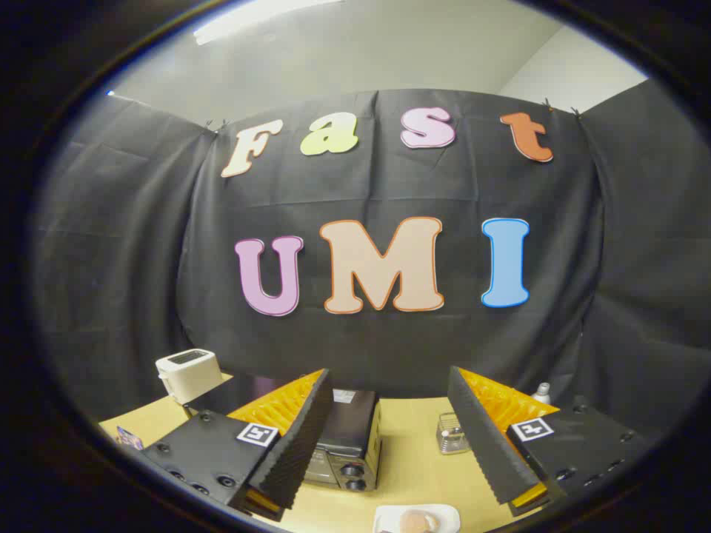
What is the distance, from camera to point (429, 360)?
654 mm

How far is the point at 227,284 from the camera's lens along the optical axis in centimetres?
82.3

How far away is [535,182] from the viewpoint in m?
0.578

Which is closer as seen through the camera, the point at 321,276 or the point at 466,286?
the point at 466,286

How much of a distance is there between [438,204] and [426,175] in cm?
11.6

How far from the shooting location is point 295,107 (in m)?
0.806

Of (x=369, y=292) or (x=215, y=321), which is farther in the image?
(x=215, y=321)

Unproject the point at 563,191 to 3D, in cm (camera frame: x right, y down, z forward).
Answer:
(66.9, -30.5, 54.4)

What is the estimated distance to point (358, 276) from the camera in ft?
2.291

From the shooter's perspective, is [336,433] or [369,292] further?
[369,292]

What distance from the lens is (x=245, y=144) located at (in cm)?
84.9

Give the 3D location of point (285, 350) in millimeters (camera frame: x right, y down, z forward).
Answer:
(-248, 321, 759)

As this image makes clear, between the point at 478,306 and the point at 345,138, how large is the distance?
2.502 feet

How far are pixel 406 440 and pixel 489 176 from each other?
2.913 ft

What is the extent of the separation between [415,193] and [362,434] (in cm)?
68.8

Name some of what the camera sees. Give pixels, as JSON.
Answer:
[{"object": "white toaster", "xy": [188, 371]}, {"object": "small glass jar", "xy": [452, 432]}]

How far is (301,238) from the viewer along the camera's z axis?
74.6 centimetres

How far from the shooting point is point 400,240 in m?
0.675
